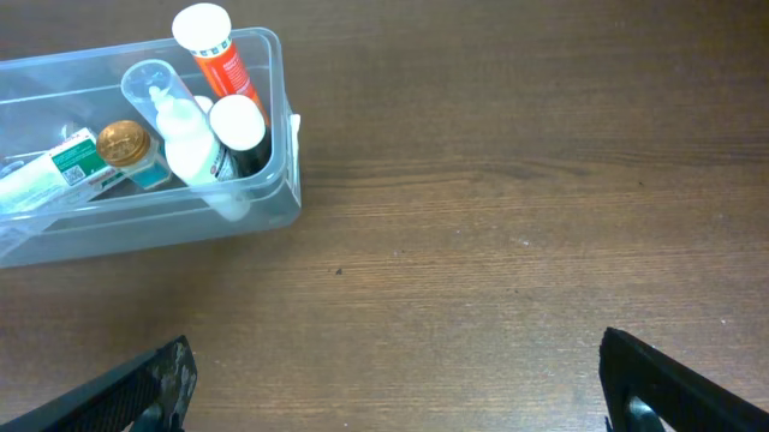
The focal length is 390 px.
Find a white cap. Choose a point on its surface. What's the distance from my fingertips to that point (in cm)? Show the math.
Where the fingertips would meet: pixel (380, 357), depth ≈ 9.5 cm
White cap: pixel (236, 119), depth ≈ 24.2 cm
Forward = object depth - fingertip depth = 24.2 - 9.5 = 14.7 cm
Right of the fingertips ≈ -9.0 cm
Down from the fingertips ≈ -9.4 cm
Total distance = sqrt(forward^2 + right^2 + down^2) = sqrt(14.7^2 + (-9.0)^2 + (-9.4)^2) = 19.6 cm
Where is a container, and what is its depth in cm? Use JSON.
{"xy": [60, 89], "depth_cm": 32.3}
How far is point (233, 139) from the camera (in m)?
0.243
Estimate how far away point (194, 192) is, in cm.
24.4
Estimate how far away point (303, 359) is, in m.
0.295
